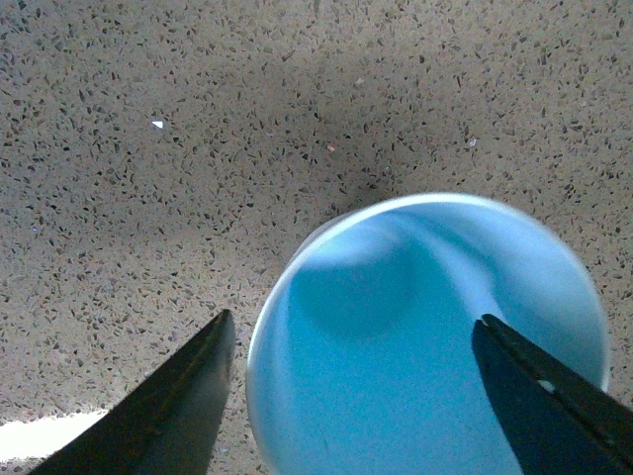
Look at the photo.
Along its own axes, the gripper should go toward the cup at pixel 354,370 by 0.6 cm to the right and 4.6 cm down.
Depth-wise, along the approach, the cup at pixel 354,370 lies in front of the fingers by 2.7 cm.
